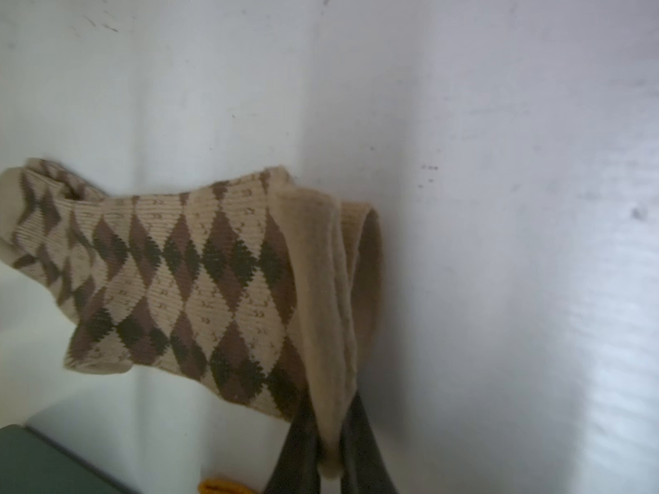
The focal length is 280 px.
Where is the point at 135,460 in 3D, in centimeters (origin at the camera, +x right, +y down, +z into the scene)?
(-12.6, 13.0, 18.1)

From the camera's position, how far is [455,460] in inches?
3.19

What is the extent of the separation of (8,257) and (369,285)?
28.4cm

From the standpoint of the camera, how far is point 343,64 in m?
0.088

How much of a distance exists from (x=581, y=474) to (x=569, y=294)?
0.042 metres

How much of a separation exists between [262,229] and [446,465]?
0.090 meters

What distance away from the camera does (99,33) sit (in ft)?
0.524

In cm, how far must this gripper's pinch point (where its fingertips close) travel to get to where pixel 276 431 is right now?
3.8

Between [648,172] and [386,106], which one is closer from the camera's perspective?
[648,172]

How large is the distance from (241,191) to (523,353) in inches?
3.87

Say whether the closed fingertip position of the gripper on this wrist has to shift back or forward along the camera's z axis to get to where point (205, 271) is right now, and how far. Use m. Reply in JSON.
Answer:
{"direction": "forward", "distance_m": 0.020}

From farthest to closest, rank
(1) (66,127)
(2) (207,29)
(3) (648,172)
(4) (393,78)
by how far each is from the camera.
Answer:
1. (1) (66,127)
2. (2) (207,29)
3. (4) (393,78)
4. (3) (648,172)

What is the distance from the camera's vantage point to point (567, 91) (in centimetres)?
6.2

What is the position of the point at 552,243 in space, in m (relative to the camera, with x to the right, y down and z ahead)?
(0.054, -0.001, 0.066)

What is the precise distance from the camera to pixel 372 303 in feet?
0.283

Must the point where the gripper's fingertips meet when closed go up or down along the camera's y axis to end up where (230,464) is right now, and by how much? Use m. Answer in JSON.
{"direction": "down", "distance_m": 0.047}

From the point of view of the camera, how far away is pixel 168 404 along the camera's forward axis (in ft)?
0.511

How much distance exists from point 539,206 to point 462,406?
5.5cm

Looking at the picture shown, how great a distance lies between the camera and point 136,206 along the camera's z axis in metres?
0.132

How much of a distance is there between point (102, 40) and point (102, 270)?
12.3 centimetres

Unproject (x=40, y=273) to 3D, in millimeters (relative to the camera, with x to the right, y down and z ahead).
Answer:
(-213, 18, 205)

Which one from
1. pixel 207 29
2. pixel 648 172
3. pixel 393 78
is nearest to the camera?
pixel 648 172

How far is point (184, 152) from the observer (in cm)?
13.0

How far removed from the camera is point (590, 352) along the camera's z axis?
0.064 m

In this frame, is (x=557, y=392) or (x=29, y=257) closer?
(x=557, y=392)

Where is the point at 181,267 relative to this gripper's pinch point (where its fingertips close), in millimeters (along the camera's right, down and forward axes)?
(-65, -42, 28)

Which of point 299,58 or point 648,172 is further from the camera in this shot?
point 299,58
